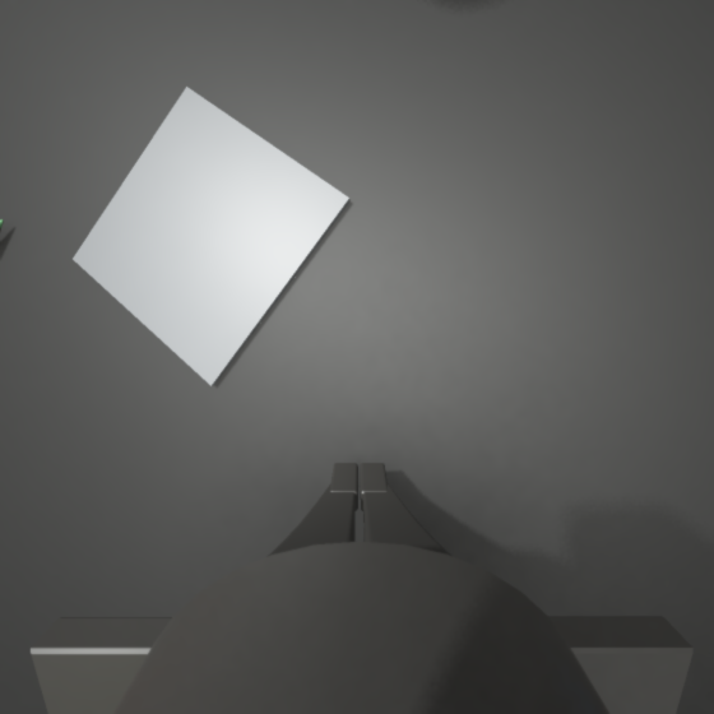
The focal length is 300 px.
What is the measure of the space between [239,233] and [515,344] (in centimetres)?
13.5

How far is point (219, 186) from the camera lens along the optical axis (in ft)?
0.488

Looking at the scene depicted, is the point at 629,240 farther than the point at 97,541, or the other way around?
the point at 97,541

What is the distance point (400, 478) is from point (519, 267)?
0.101 m

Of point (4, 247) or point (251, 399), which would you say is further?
point (4, 247)

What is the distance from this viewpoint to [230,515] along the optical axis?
0.470 feet

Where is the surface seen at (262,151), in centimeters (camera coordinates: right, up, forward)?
(-4.6, 9.9, 14.6)

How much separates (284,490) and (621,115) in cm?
21.0

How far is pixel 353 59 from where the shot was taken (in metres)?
0.142

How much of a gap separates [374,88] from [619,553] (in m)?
0.219

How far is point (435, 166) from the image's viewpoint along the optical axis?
0.133 meters

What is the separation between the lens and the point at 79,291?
0.542 ft

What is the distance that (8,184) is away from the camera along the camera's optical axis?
0.178 m

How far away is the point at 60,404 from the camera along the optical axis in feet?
0.538

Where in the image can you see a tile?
[208, 233]

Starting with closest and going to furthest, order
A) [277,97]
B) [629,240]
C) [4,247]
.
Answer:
[629,240] < [277,97] < [4,247]

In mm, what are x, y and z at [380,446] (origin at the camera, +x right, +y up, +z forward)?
(10, -39, 132)

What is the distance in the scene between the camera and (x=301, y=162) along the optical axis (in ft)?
0.475
